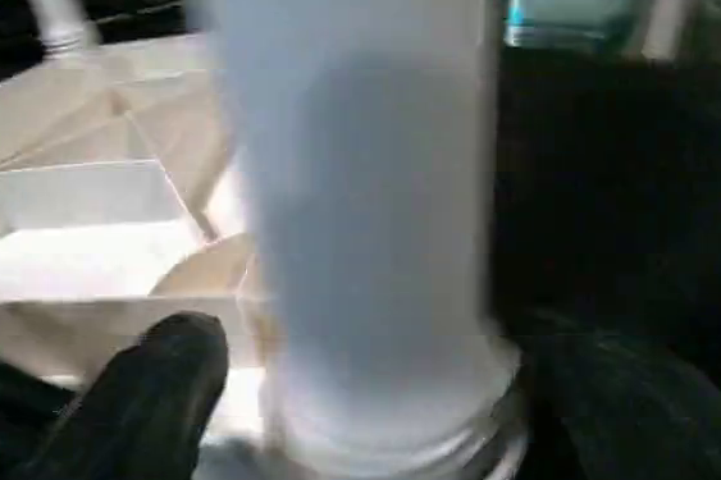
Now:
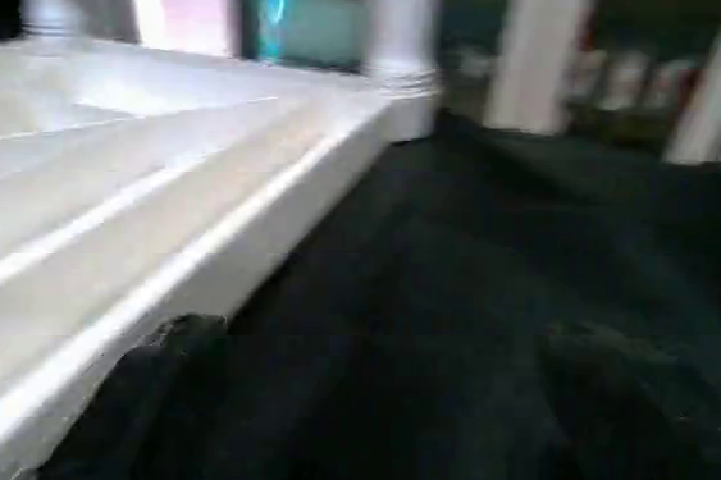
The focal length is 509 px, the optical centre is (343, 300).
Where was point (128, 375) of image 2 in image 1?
on the gripper
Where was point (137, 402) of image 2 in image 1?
on the gripper
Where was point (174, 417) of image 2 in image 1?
on the gripper
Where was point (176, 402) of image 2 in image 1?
on the gripper
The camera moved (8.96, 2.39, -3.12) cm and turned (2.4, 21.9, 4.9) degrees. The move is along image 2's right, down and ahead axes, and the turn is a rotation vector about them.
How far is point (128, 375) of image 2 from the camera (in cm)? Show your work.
Match in image 1: it moves with the camera, so can't triangulate
Depth ≈ 6.7 cm
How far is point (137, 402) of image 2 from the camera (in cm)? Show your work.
Match in image 1: it moves with the camera, so can't triangulate
Depth ≈ 6.3 cm
